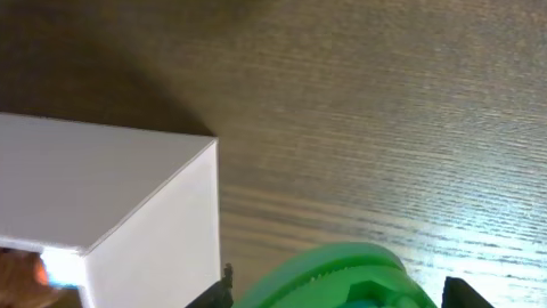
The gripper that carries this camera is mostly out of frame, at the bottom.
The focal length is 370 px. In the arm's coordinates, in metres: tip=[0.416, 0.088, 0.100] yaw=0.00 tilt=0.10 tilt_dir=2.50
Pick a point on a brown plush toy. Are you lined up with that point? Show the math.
Brown plush toy: at (6, 292)
Going straight down, the gripper lands at: (345, 157)
Offset right in the picture ≈ -0.159 m
Offset up in the picture ≈ -0.055 m
Picture right, in the arm's axes = (cos(yaw), sin(yaw)) = (cos(0.00), sin(0.00)) = (1.000, 0.000)
Picture up, in the arm's axes = (-sin(yaw), cos(yaw)) = (0.000, 1.000)
Move = offset right × picture right + offset up × picture up = -0.159 × (1.000, 0.000) + (-0.055) × (0.000, 1.000) = (-0.159, -0.055) m
New position = tip + move = (0.416, 0.088) + (-0.159, -0.055) = (0.257, 0.033) m
Distance to move = √((-0.159)² + (-0.055)²) = 0.168 m
Lined up (within 0.02 m)? 0.168 ≥ 0.02, so no
